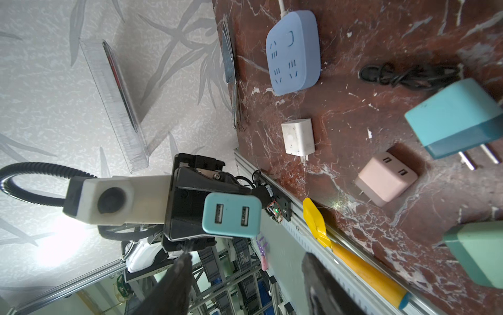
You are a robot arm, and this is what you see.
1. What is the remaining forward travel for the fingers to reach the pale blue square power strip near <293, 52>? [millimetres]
232
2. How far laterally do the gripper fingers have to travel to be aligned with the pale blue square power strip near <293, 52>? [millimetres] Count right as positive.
+67
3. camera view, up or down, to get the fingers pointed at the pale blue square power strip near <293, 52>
up
